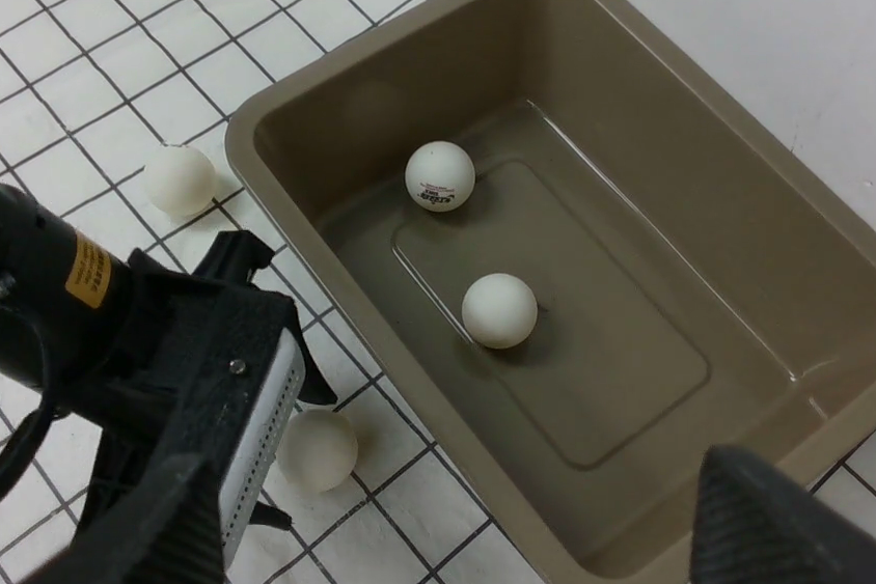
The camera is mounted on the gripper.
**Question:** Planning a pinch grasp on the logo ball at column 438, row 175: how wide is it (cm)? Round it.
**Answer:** About 4 cm

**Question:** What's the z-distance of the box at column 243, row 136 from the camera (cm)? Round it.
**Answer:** About 47 cm

